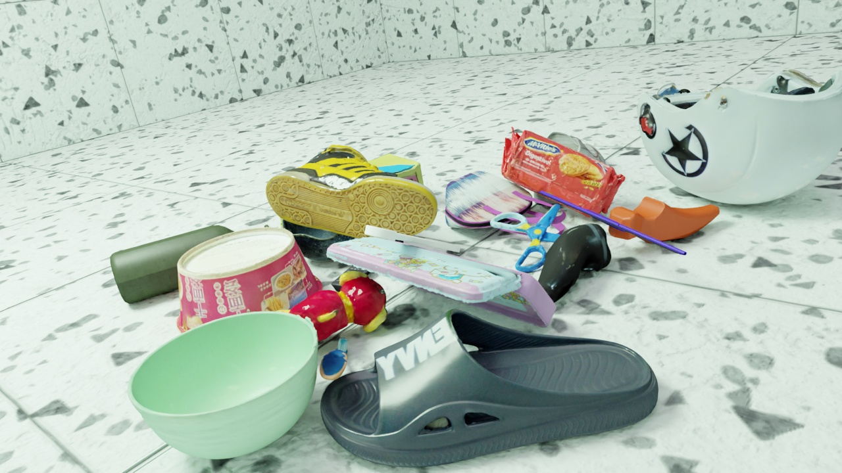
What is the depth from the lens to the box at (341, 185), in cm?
96.8
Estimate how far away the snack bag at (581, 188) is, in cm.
84.8
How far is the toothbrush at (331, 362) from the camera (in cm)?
54.1
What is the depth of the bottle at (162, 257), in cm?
82.5
